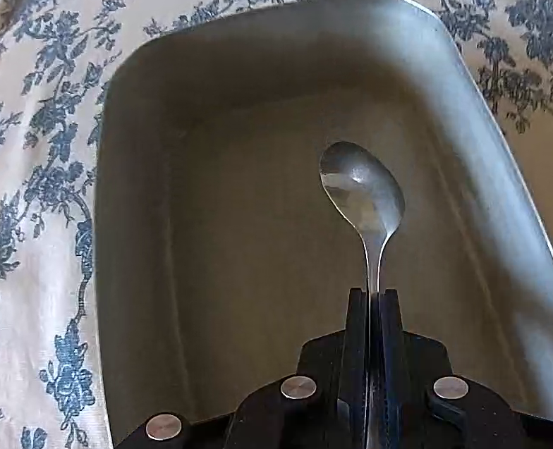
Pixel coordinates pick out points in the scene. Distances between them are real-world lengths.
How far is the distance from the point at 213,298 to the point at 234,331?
1.5cm

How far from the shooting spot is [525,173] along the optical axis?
16.2 centimetres

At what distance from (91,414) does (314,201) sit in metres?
0.13

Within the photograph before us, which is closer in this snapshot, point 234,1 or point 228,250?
point 228,250

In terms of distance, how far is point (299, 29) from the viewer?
0.15 m

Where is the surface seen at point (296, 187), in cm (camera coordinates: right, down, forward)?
(0.8, -1.5, 17.4)

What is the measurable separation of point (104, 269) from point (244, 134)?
95mm

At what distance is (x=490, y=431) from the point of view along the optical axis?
0.205 ft

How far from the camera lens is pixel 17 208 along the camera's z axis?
0.20 m

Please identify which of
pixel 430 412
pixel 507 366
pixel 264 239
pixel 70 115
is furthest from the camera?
pixel 70 115

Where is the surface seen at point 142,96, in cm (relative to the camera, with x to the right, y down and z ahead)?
(-5.3, -4.7, 15.6)

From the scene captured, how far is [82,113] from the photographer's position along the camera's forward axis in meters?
0.22

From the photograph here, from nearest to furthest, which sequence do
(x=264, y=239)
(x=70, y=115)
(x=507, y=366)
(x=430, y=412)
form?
(x=430, y=412) → (x=507, y=366) → (x=264, y=239) → (x=70, y=115)

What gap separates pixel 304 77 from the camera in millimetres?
176

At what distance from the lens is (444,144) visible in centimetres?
16.8

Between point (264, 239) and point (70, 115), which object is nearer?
point (264, 239)

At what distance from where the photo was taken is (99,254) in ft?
0.39

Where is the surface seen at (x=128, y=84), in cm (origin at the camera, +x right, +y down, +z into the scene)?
(-5.7, -4.9, 14.8)

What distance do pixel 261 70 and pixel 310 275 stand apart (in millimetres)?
84

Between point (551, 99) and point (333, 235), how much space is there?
129mm

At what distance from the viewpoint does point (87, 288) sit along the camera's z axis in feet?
0.57

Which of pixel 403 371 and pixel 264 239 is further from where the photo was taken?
pixel 264 239

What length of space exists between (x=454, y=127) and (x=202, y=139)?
0.11 meters
